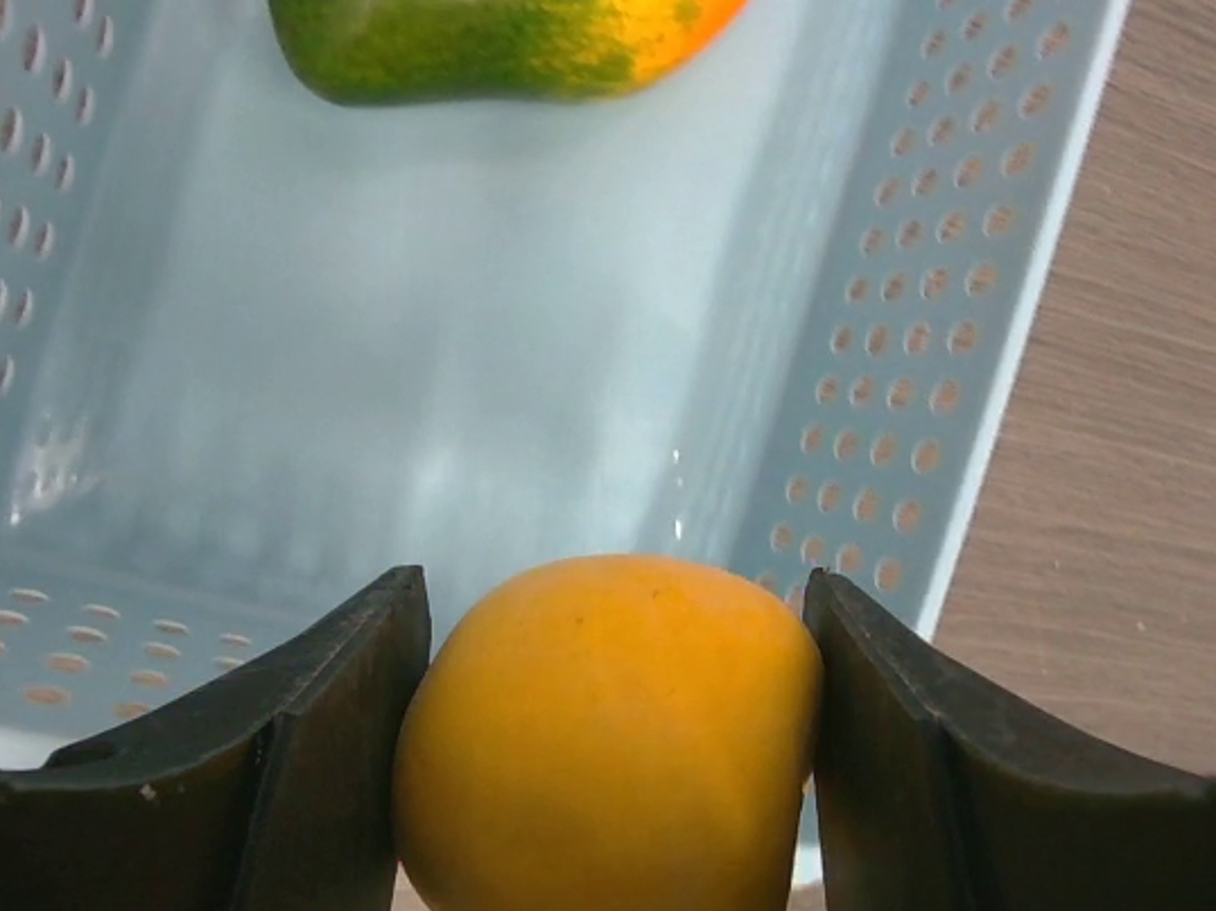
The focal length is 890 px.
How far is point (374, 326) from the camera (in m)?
0.230
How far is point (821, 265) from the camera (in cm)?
26.9
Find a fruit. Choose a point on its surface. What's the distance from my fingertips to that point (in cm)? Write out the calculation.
Where the fingertips would meet: pixel (606, 591), depth: about 14.9 cm
Fruit: pixel (606, 740), depth: about 10.3 cm
Ahead = object depth - fingertip depth = 10.3 - 14.9 = -4.6 cm
Right of the fingertips: about 0.1 cm
Down from the fingertips: about 1.2 cm
Straight-line distance = sqrt(ahead^2 + right^2 + down^2) = sqrt((-4.6)^2 + 0.1^2 + 1.2^2) = 4.8 cm
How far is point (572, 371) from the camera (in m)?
0.250
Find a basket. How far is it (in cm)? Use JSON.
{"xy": [249, 344], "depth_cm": 22.0}
